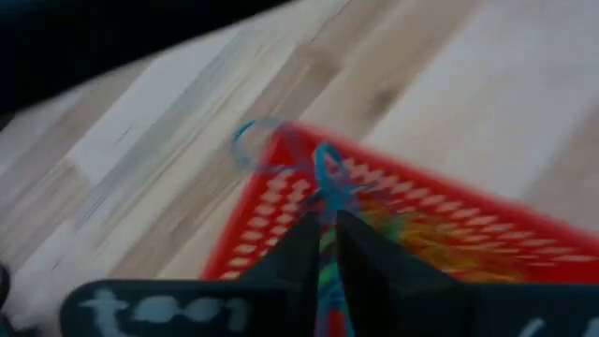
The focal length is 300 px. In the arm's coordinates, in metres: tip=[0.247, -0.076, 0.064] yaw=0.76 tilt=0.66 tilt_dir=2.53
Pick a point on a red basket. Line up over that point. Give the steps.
Red basket: pixel (541, 261)
Going straight down, the gripper lands at: (338, 239)
Offset right in the image ~ 0.105 m
Offset up in the image ~ -0.013 m
Image right, in the arm's axes = (cos(yaw), sin(yaw)) = (cos(0.76), sin(0.76)) = (0.725, 0.689)
Image up, in the arm's axes = (-sin(yaw), cos(yaw)) = (-0.689, 0.725)
Move = offset right * image right + offset up * image up = 0.105 * (0.725, 0.689) + (-0.013) * (-0.689, 0.725) = (0.085, 0.063) m
Target = tip + move = (0.247, -0.076) + (0.085, 0.063) = (0.332, -0.013) m
Distance to move = sqrt(0.085**2 + 0.063**2) = 0.106 m
Lined up before the move (within 0.02 m)? 0.106 >= 0.02, so no
